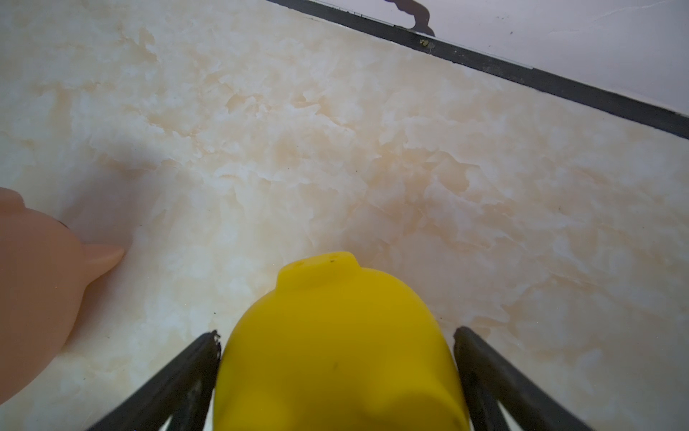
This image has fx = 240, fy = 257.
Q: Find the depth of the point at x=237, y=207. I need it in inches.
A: about 7.8in
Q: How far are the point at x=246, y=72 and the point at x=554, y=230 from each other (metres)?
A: about 0.291m
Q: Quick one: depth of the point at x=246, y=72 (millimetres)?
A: about 236mm
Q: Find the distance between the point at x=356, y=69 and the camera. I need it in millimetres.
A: about 230mm
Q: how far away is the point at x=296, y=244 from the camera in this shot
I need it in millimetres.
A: about 186mm
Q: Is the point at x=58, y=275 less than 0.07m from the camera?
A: no
